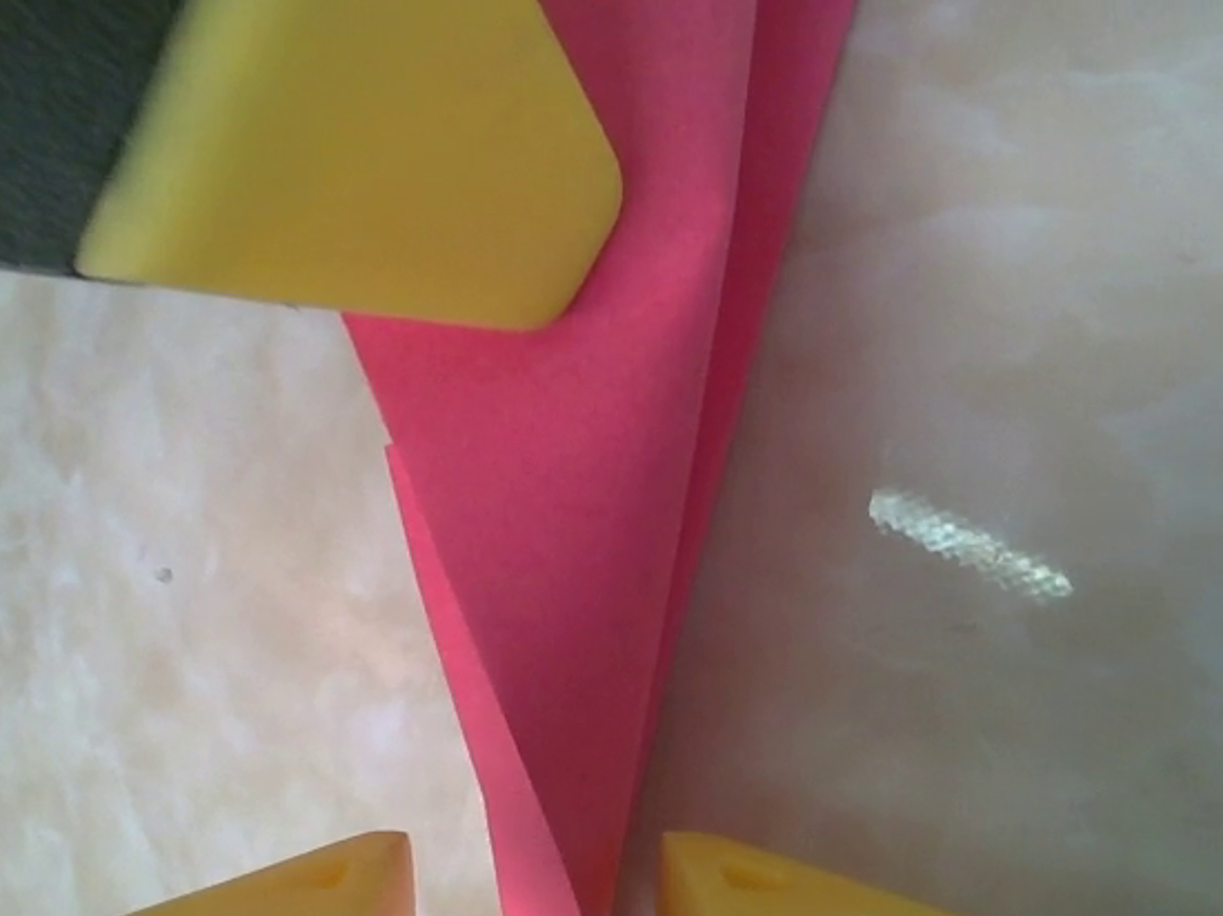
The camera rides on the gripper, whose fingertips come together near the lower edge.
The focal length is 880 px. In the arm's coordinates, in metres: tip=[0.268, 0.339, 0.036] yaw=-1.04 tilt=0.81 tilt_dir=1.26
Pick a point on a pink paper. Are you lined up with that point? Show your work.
Pink paper: pixel (554, 454)
Where the gripper would land if lowered vertically: (583, 856)
Gap right in the picture: about 0.011 m, ignoring height (the point only appears left of the landing spot because of the viewpoint)
Gap up in the picture: about 0.042 m
Picture right, in the arm's axes = (cos(yaw), sin(yaw)) = (cos(-1.04), sin(-1.04)) = (0.506, -0.862)
Picture up, in the arm's axes = (-sin(yaw), cos(yaw)) = (0.862, 0.506)
Move = gap right * picture right + gap up * picture up = 0.011 * (0.506, -0.862) + 0.042 * (0.862, 0.506) = (0.042, 0.012) m
Goal = tip + move = (0.268, 0.339) + (0.042, 0.012) = (0.310, 0.351) m
Distance to move = sqrt(0.042^2 + 0.012^2) = 0.044 m
Lined up (within 0.02 m)? 0.044 >= 0.02, so no
